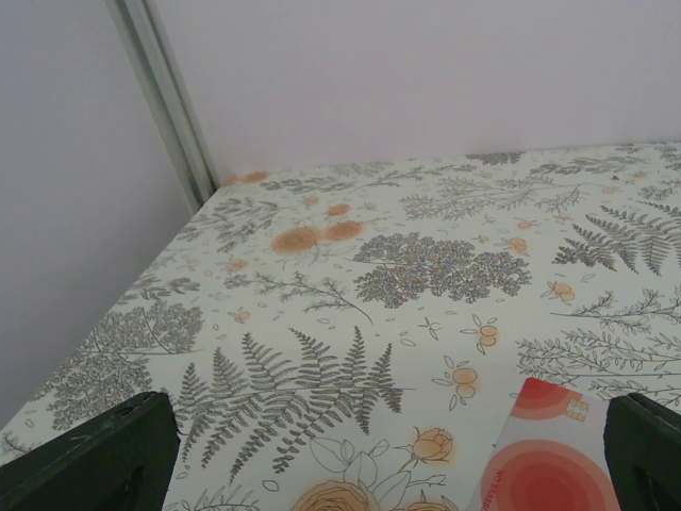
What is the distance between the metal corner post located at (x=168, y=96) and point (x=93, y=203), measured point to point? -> The distance is about 14.4 cm.
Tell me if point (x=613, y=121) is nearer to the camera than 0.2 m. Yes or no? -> no
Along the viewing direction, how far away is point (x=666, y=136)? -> Maybe 42.2 cm.
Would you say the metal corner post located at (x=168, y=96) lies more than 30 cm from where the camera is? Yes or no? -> yes
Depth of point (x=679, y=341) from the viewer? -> Its depth is about 23.0 cm.
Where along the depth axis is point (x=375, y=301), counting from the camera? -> 30.6 cm or so.
